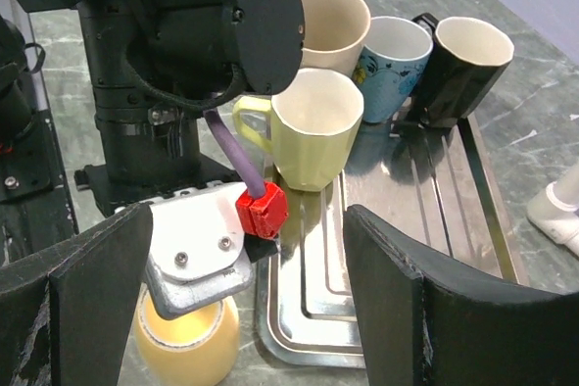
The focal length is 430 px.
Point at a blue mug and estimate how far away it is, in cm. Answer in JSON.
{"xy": [384, 57], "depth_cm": 42.9}
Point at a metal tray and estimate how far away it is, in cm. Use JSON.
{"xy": [415, 174], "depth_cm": 48.0}
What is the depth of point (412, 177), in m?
0.48
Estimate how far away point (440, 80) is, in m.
0.46
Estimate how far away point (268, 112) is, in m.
0.39
